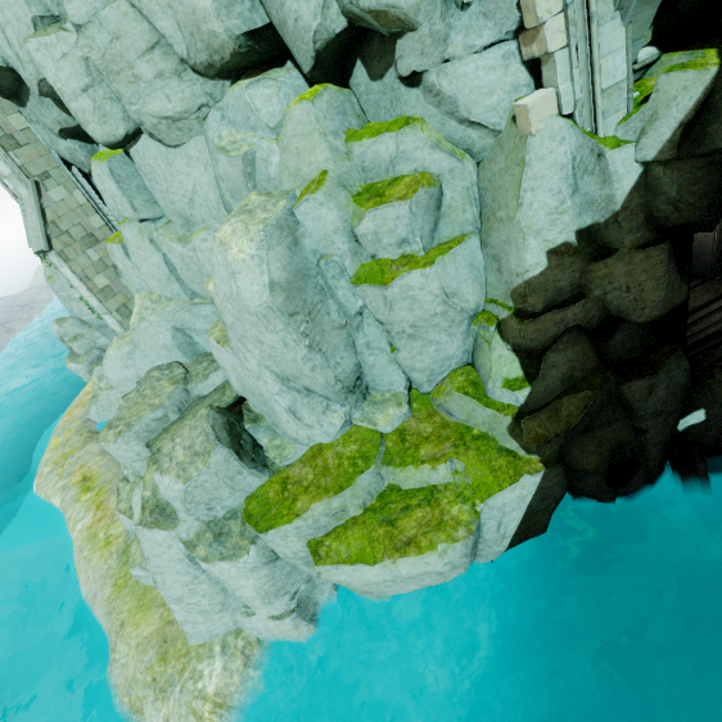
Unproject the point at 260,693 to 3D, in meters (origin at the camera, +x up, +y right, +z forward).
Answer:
(-7.62, -2.33, 9.49)

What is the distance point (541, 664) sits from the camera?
828cm

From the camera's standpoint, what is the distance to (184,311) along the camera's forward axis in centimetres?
1314

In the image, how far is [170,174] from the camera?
10.5 metres

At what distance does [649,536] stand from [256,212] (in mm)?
10972

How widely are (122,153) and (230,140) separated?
4.82 m

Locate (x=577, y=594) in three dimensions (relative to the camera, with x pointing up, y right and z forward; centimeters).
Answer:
(-498, 461, 896)

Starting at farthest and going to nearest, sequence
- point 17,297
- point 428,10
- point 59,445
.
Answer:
point 17,297
point 59,445
point 428,10

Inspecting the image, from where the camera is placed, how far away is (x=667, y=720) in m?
7.03

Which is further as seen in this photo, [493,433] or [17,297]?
[17,297]

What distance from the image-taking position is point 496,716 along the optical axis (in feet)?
25.8

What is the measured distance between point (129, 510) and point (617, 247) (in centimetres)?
1466

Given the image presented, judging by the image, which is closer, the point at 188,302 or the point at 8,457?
the point at 188,302

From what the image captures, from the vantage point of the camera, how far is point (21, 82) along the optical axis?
36.2 ft

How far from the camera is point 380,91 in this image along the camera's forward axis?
7943mm

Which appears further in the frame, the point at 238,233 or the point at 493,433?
the point at 493,433

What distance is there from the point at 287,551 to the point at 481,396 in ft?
17.4

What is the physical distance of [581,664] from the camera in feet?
26.3

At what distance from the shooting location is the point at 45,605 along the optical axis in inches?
592

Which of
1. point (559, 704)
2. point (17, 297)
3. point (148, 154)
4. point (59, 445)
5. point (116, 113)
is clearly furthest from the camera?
point (17, 297)

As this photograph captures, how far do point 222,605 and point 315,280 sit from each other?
26.4ft

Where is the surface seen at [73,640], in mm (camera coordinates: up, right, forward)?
(-9121, -9397, 13336)

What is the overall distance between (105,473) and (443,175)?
1840 cm
